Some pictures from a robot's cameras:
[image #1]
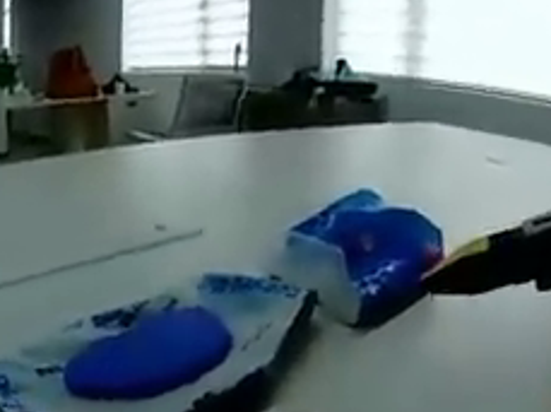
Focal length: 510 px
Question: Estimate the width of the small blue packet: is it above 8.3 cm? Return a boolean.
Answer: true

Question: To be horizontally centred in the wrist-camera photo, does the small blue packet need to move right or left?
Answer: left

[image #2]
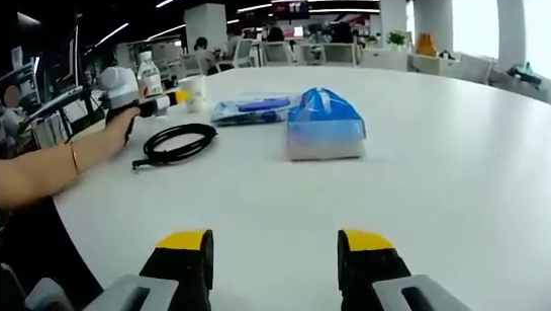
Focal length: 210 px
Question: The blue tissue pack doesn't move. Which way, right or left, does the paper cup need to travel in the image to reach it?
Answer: right

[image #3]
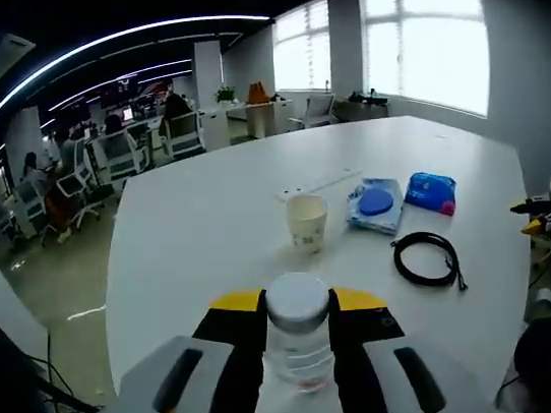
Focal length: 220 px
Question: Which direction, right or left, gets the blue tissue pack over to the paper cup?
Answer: left

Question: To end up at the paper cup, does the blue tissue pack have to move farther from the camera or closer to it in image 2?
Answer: farther

